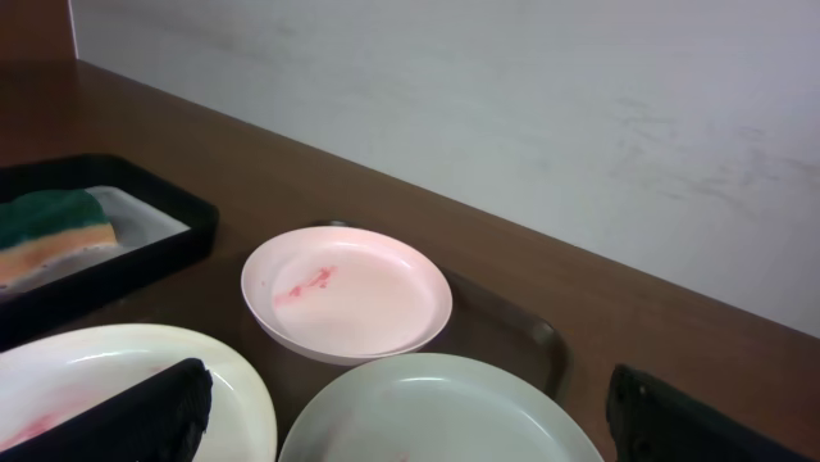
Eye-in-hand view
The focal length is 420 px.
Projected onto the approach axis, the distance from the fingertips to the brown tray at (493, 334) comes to 9.6 inches.
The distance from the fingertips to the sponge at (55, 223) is 15.4 inches.
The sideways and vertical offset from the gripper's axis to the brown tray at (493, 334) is 3.2 inches right and 7.1 inches down.
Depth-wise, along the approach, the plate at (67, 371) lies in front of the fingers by 4.9 inches.
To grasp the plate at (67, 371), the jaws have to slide left.
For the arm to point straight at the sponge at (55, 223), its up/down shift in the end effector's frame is 2.7 inches down.
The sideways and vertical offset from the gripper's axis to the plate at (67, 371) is 8.4 inches left and 4.6 inches down.
